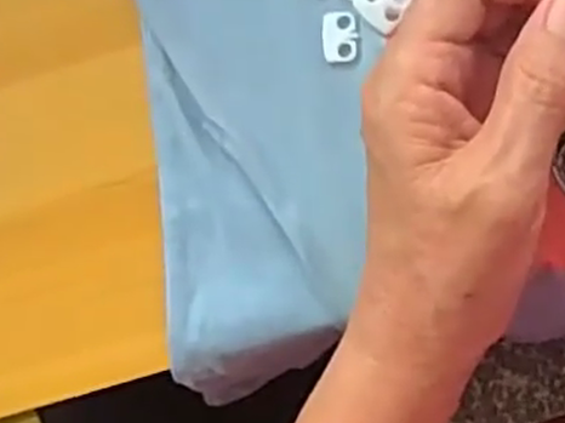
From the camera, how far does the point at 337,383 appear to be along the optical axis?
0.902ft

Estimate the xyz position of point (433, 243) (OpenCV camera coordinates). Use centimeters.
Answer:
(4.3, 0.9, 24.1)

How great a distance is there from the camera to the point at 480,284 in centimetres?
24.0

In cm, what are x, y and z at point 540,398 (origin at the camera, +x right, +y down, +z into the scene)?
(24.4, 17.7, 80.5)

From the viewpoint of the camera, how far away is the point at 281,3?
0.317 m

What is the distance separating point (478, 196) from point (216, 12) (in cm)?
14.1

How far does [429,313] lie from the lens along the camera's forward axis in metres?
0.248

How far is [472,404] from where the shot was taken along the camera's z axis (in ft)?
2.707

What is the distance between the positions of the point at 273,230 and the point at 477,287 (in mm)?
96

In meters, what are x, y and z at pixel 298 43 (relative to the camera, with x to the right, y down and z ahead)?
(0.006, -0.062, 0.316)

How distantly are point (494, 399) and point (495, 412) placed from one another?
1.3 cm

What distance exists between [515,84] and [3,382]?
0.229 meters

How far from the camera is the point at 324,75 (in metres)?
0.314

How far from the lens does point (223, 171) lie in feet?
1.049

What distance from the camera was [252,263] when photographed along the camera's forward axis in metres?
0.317

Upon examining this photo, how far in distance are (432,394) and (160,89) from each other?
0.488 ft

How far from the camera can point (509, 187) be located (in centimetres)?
22.6
